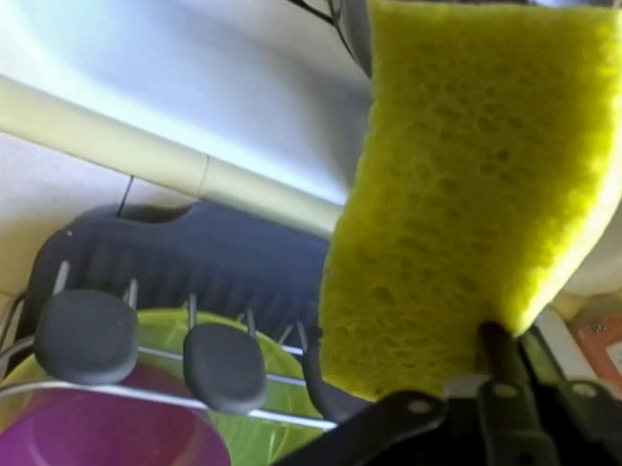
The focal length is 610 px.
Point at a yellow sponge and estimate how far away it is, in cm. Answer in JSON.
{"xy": [507, 118], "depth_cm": 13.8}
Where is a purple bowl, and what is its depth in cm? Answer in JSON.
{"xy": [109, 463], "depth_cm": 36.7}
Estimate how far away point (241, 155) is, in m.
0.373
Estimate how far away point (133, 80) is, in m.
0.350
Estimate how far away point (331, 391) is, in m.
0.302
